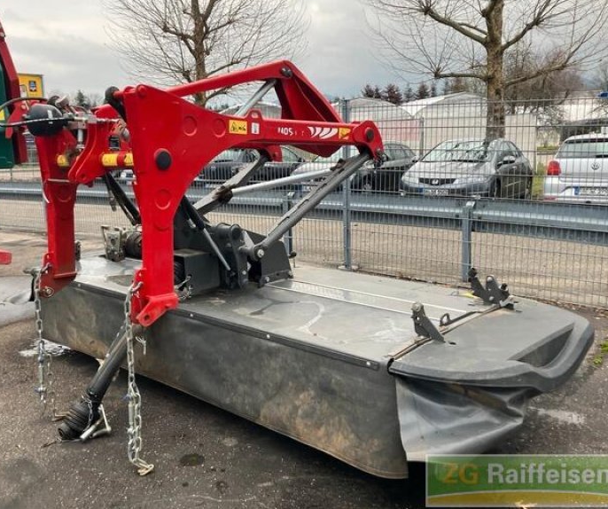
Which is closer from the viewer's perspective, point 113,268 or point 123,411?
point 123,411

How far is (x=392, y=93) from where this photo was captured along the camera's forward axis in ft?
202

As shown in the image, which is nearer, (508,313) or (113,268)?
(508,313)

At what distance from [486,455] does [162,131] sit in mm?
2134

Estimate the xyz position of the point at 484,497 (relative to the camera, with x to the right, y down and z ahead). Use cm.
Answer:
(82, 110, 271)

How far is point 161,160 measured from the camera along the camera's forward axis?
2729mm

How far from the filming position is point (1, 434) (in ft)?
10.9

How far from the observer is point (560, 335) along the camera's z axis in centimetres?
304

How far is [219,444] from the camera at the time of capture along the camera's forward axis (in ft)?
10.4

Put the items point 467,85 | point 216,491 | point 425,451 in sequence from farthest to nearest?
point 467,85, point 216,491, point 425,451

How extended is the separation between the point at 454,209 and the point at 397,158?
82cm

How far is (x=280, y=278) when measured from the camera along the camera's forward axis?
4.03 metres

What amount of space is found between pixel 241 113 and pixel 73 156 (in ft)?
3.17

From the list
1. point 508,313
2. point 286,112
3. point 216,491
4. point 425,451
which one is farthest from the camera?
point 286,112

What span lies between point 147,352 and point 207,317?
26.2 inches

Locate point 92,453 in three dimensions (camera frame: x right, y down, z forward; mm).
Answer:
(-1110, 1043, 3111)

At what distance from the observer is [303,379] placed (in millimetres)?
2801

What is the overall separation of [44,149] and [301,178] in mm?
1601

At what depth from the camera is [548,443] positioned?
3.15 meters

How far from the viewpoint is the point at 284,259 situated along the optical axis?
402cm

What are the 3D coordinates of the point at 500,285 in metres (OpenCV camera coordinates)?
(1.21, 0.19, 3.64)

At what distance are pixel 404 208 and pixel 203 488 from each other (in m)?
4.07

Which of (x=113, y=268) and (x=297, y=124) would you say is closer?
(x=297, y=124)
